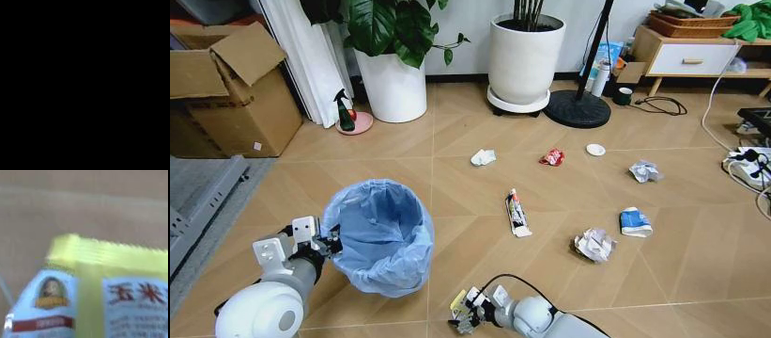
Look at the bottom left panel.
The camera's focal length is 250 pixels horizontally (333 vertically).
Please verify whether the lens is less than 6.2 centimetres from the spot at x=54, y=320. No.
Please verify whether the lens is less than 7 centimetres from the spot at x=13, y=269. No.
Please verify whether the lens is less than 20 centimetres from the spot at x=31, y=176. Yes.
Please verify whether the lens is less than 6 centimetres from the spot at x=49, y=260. No.
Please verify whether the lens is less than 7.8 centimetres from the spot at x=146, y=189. No.
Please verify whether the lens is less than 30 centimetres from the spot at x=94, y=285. Yes.
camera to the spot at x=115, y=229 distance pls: 14.4 centimetres.
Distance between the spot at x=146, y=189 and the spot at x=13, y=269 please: 8.4 centimetres.
